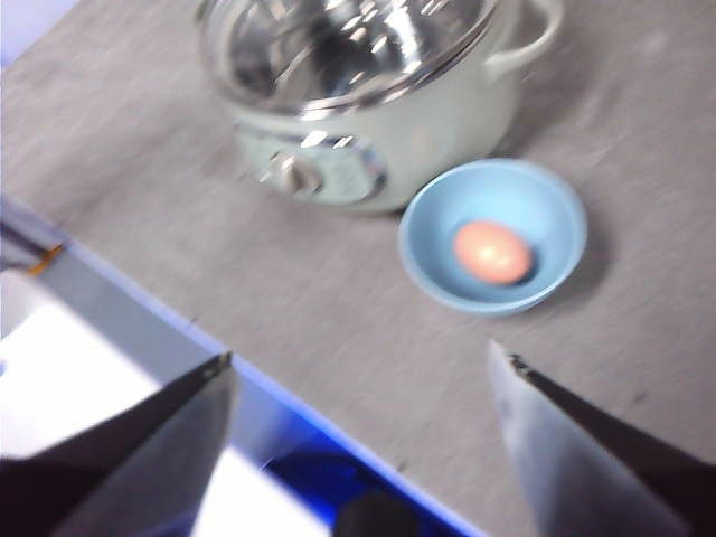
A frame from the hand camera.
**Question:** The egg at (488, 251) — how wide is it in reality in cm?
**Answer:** 4.0

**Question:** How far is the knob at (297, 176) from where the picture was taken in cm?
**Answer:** 37.1

